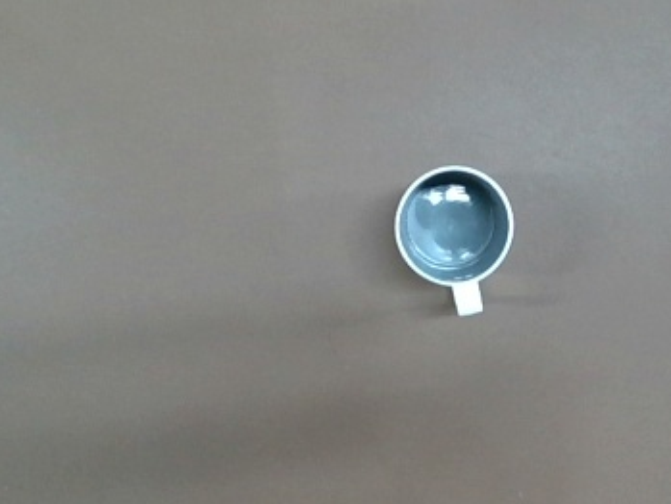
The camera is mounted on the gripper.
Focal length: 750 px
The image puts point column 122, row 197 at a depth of 64 cm.
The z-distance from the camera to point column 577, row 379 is 60 cm.
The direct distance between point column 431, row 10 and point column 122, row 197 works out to 29 cm.
